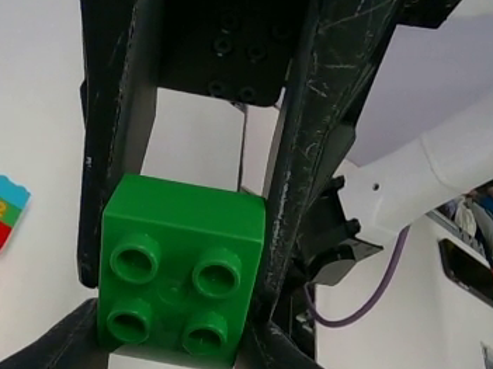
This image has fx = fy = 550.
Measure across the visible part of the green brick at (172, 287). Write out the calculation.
Actual size ≈ 4.1 cm
Edges: (160, 360), (191, 186)
Size in the image = √((191 − 160)² + (360 − 186)²) = 177 px
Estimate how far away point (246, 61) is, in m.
0.160
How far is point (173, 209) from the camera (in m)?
0.111
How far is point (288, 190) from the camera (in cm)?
11.3
